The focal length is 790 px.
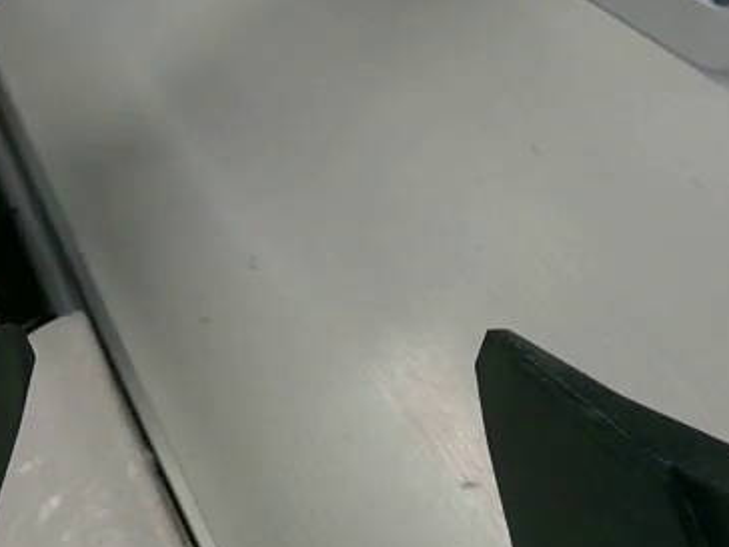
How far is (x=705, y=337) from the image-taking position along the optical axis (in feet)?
1.139

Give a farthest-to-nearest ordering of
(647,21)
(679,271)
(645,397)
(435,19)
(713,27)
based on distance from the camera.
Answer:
(435,19) > (647,21) > (713,27) > (679,271) > (645,397)

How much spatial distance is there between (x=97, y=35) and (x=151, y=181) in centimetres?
16.5

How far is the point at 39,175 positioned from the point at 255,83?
0.515ft

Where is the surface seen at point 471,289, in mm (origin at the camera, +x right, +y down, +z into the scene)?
(50, 7, 384)

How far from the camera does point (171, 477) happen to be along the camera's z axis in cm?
37.2

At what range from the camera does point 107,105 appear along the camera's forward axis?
1.699 feet

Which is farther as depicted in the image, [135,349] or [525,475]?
[135,349]

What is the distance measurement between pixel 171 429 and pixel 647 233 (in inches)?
9.65

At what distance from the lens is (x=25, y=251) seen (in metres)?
0.459

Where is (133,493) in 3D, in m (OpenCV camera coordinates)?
(-0.109, 0.104, 0.364)

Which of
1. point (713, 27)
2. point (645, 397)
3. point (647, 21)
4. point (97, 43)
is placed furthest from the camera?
point (97, 43)

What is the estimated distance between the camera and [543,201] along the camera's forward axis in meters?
0.399

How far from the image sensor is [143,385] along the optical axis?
0.402m

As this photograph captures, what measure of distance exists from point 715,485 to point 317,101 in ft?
1.363

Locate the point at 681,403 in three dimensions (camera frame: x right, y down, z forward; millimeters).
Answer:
(128, 53, 336)

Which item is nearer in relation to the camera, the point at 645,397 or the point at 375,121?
the point at 645,397

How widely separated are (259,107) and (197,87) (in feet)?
0.178

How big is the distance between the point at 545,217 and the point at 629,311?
0.062m

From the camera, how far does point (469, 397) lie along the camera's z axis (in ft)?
1.173

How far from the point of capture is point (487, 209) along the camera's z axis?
0.404m

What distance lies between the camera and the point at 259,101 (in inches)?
19.05
